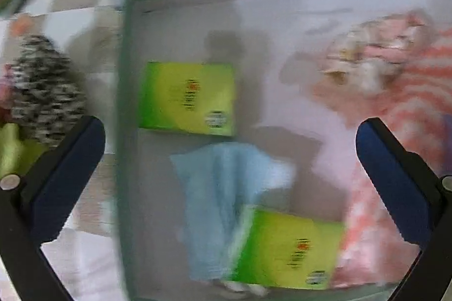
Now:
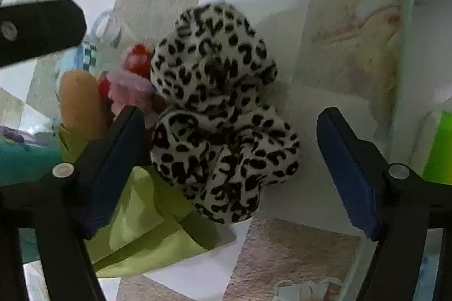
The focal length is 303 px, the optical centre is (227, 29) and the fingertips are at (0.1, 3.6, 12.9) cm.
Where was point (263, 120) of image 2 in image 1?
[65, 90]
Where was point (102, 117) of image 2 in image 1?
out of view
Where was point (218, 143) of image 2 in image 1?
[40, 103]
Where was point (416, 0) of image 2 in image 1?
[144, 9]
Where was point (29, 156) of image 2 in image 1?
out of view
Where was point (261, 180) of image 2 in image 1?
[63, 117]
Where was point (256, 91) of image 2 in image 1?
[62, 78]
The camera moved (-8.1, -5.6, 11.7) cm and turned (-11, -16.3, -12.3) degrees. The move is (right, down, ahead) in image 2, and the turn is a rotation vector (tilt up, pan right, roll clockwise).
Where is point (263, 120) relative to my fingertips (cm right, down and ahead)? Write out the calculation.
In image 1: (65, 90)
Lens distortion: significant, but it mostly cancels in the depth
Corrected for the turn = (65, 90) rotated by (11, 16.3, 12.3) degrees = (162, 5)
Shift in y = 5 − 120 = -115 px
Pixels from centre = 5 − 29 = -24 px
Depth = (focal length × move down − pixels from centre × move ahead) ÷ shift = (303 × (-5.6) − (-24) × 11.7) ÷ (-115) = (-1696.8 − (-280.8)) ÷ (-115) = -1416 ÷ (-115) = 12.3 cm
Right of the camera ≈ 1.5 cm
Down from the camera ≈ 3.9 cm
Offset = (right, down, depth) − fingertips = (1.5, 3.9, 12.3) − (0.1, 3.6, 12.9) = (1.4, 0.3, -0.6) cm
Is that point where the fingertips would close? yes
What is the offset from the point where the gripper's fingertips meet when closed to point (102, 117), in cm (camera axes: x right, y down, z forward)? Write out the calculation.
In image 1: out of view, so can't triangulate
Depth ≈ 13.2 cm
Right of the camera ≈ -6.0 cm
Down from the camera ≈ 4.2 cm
Offset = (right, down, depth) − fingertips = (-6.0, 4.2, 13.2) − (0.1, 3.6, 12.9) = (-6.1, 0.6, 0.3) cm
Is that point where the fingertips would close? no
